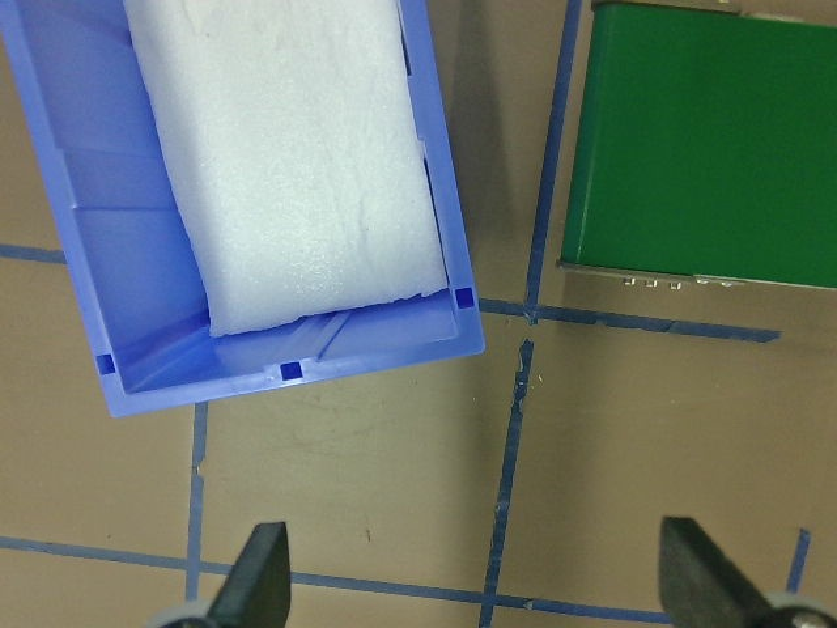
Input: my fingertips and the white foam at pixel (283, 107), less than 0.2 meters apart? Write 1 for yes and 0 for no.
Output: 0
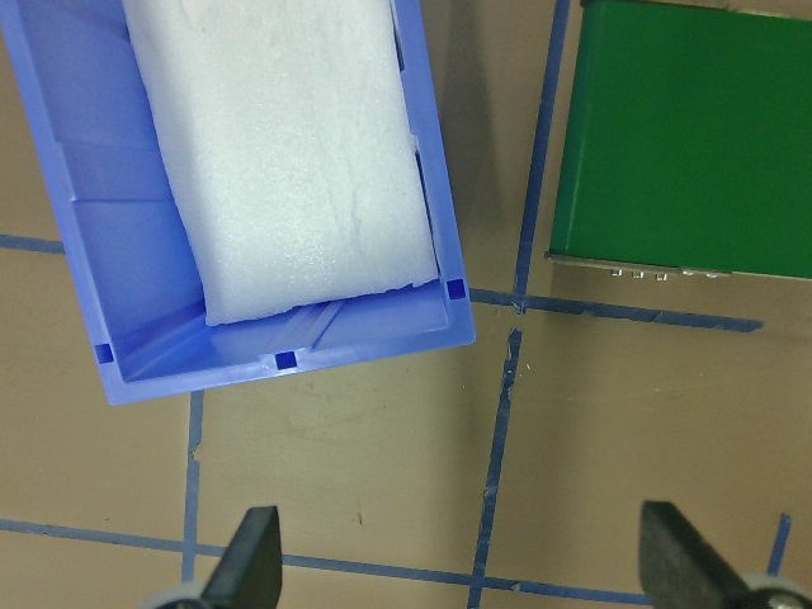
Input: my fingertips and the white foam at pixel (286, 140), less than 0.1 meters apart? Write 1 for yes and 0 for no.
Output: 0
